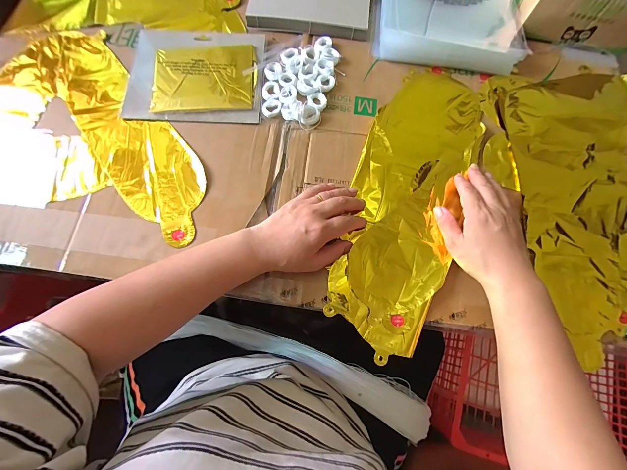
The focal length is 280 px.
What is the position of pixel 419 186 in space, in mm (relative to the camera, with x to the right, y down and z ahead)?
(144, -65, 374)

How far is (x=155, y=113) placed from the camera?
1.304 feet

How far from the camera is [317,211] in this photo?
309mm

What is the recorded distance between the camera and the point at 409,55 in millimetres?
440

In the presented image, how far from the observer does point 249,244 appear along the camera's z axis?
0.30m

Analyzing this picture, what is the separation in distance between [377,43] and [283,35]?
6.07 inches

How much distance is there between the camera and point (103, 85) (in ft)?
1.42

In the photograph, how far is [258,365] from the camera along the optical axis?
41.3 centimetres

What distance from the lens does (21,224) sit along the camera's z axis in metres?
0.35

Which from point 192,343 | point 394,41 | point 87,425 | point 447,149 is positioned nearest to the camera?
point 87,425

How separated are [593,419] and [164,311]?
38.1 centimetres

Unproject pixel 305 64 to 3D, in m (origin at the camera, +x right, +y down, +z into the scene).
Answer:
(-0.013, -0.263, 0.426)

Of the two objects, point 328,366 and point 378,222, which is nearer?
point 378,222

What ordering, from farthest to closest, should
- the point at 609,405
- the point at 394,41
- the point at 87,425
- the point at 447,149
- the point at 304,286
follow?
the point at 609,405 → the point at 394,41 → the point at 447,149 → the point at 304,286 → the point at 87,425

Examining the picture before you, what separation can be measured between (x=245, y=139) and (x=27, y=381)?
33.0 centimetres

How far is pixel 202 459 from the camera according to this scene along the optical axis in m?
0.19

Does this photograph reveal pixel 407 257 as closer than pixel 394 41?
Yes

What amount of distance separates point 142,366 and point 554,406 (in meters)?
0.53

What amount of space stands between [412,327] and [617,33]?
56.5 cm

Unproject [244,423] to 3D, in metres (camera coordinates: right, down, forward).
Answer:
(-0.067, 0.183, 0.268)

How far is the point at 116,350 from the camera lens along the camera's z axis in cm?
24.7

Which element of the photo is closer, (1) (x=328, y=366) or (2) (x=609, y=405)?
(1) (x=328, y=366)
